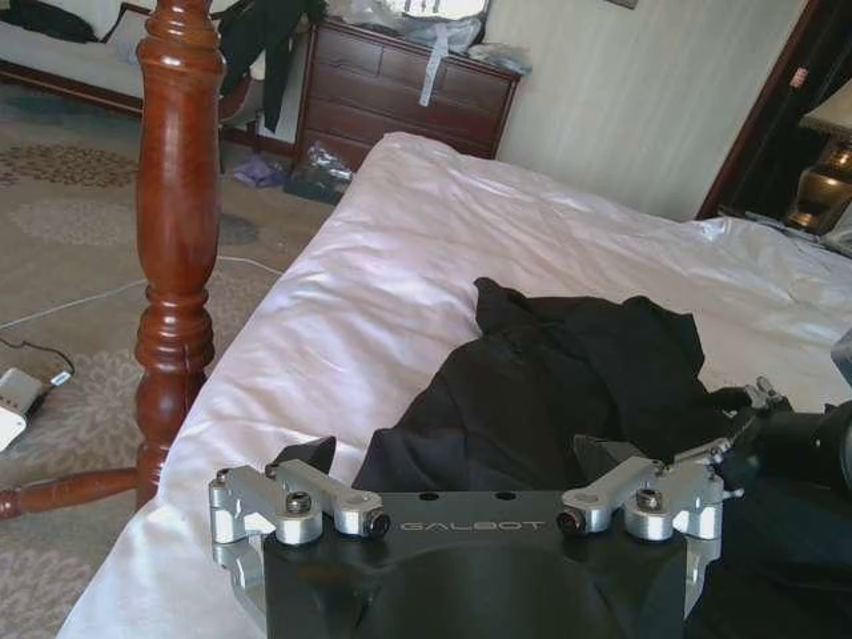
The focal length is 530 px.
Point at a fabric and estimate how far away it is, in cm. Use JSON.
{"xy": [353, 332], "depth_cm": 54.1}
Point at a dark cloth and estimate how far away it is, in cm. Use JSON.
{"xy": [55, 20], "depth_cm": 301.3}
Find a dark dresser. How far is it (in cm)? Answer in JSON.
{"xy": [365, 73], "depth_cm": 285.6}
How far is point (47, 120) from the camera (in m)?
2.798
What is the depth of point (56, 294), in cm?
150.3
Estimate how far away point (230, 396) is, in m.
0.425
